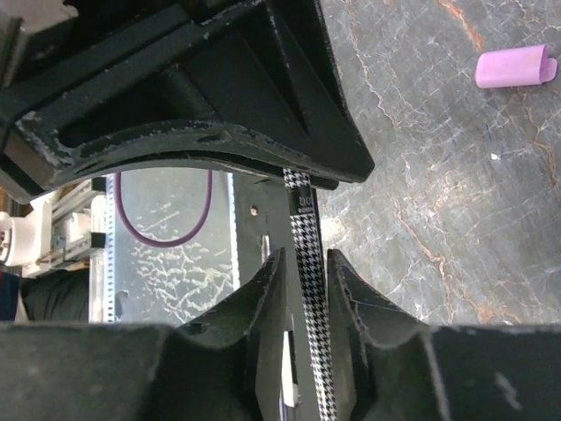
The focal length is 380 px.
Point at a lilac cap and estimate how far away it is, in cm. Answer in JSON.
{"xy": [514, 66], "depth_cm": 23.8}
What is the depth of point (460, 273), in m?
0.266
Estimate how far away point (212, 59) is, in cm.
10.7
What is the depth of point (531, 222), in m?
0.240
